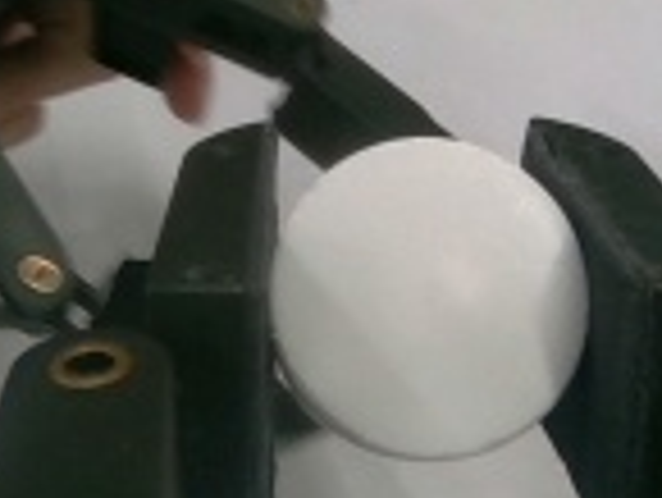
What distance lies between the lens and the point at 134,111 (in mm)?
330

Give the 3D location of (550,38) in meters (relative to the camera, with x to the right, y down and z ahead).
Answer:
(0.073, -0.070, 0.328)

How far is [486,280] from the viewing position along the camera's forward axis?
8.6 centimetres

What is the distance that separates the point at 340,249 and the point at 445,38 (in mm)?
262

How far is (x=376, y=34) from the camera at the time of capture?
344mm

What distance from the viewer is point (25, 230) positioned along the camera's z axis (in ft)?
0.478

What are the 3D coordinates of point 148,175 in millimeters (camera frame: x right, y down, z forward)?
(-57, -23, 307)

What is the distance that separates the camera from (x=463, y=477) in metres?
0.221

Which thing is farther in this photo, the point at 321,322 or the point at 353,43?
the point at 353,43

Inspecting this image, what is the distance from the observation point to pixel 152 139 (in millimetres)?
319

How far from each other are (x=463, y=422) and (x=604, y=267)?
0.017 m

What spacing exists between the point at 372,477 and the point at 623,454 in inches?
5.84

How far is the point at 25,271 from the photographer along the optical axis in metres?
0.144

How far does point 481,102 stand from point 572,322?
231 millimetres

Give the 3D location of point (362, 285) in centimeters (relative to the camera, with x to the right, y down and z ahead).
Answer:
(0.3, 0.3, 8.6)

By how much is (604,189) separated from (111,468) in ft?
0.167

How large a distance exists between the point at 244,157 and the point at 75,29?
119 mm

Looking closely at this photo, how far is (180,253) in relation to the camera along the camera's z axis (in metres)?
0.080

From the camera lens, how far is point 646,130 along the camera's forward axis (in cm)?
29.1
